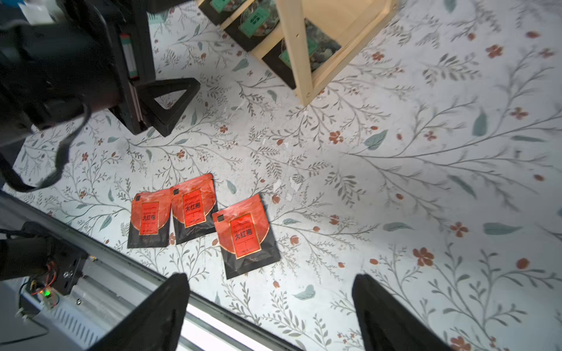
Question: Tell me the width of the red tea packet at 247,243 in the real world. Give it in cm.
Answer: 7.6

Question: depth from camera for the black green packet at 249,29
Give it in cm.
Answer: 32.4

